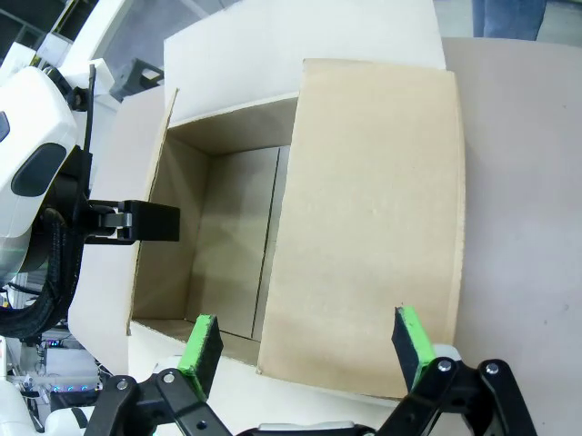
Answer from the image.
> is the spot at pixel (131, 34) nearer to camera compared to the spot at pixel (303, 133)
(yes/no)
No.
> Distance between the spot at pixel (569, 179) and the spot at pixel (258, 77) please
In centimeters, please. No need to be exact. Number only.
33
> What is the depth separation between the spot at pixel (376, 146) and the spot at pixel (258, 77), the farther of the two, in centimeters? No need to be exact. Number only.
10
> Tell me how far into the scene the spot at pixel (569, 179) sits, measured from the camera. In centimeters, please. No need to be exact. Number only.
24
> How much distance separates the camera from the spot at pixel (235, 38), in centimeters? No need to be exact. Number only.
32
